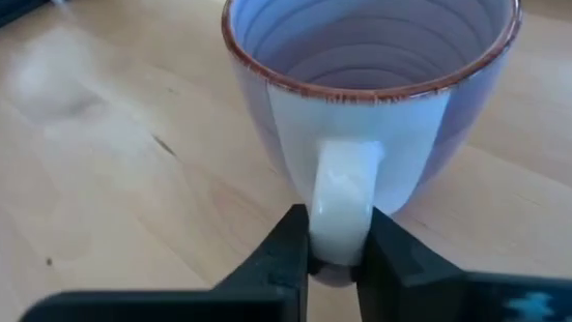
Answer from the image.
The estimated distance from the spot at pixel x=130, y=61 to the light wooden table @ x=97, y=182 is 122 mm.
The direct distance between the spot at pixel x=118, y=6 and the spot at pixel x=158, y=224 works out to 269 mm.
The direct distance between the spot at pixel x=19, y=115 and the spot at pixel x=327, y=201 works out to 286 mm.
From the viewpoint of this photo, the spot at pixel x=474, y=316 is 42 mm away.
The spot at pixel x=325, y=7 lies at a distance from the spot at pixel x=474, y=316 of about 125 mm.
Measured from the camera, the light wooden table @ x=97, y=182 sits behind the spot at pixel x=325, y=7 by 75 mm.
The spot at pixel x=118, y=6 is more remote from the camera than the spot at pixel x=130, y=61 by 62 mm.
